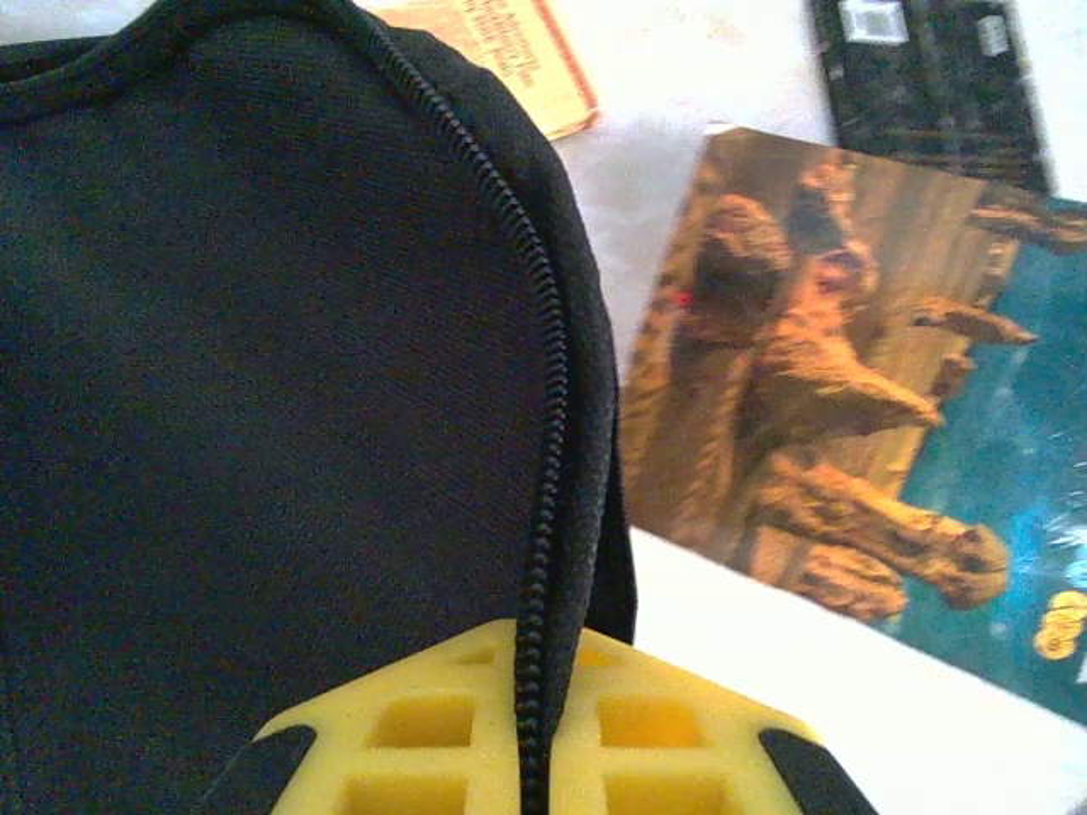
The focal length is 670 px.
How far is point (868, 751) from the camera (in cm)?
33.4
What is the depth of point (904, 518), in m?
0.235
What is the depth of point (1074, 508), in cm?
21.6
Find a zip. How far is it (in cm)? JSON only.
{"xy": [534, 742], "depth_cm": 6.6}
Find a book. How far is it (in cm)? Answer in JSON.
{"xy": [855, 391], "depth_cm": 23.9}
